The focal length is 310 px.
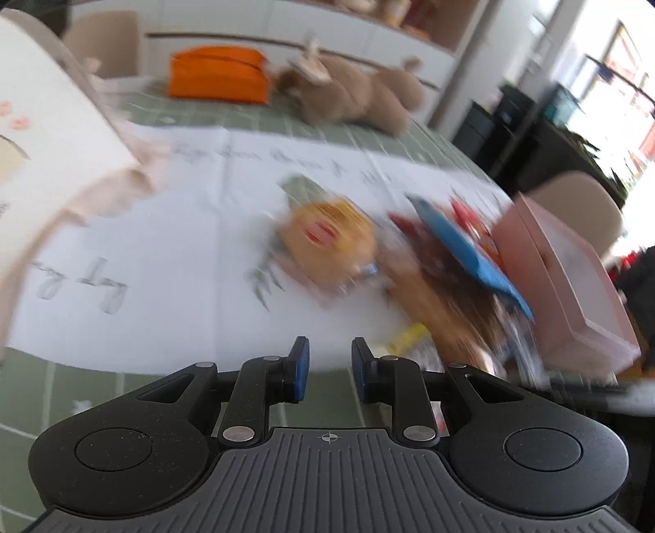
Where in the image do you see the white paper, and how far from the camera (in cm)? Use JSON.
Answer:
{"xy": [163, 246], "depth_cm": 20.6}

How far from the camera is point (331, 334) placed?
0.671 feet

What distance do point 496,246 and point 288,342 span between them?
28.9 cm

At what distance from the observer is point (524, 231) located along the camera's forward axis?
296 mm

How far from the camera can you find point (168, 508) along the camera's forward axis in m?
0.037

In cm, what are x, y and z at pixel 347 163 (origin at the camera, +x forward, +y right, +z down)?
(36.3, 2.5, -13.3)

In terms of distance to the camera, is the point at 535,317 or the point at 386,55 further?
the point at 386,55

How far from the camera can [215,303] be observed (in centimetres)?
19.2

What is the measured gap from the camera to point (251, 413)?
0.068m

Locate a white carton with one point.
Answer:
(45, 115)

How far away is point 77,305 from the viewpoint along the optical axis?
0.499 ft

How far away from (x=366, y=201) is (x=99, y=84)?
0.485 meters

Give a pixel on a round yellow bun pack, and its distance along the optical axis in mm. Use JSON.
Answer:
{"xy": [327, 242], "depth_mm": 204}

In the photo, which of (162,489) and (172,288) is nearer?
(162,489)

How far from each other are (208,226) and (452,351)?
0.681ft

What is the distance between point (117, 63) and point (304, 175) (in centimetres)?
101.3

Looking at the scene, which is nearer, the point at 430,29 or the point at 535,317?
the point at 535,317

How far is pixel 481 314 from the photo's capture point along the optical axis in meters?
0.230

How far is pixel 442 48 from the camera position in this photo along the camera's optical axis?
1023 millimetres

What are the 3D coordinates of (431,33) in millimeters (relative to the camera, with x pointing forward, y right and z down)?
(1123, 522, -1187)
